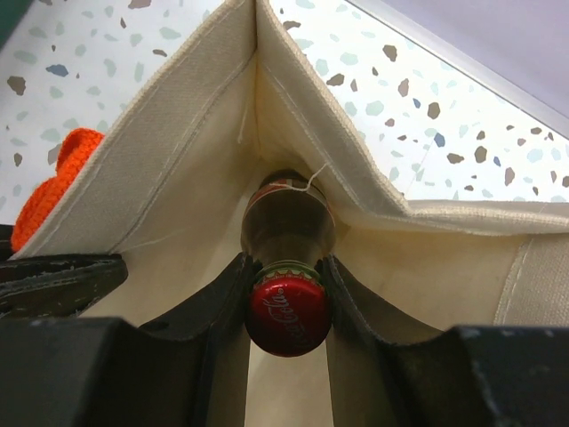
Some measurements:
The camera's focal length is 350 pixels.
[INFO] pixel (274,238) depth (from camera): 15.1 cm.
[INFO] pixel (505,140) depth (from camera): 38.6 cm.
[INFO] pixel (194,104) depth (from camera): 10.6 cm.
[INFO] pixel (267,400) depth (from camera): 30.0 cm.
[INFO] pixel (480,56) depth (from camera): 39.0 cm.
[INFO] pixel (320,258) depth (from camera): 14.5 cm.
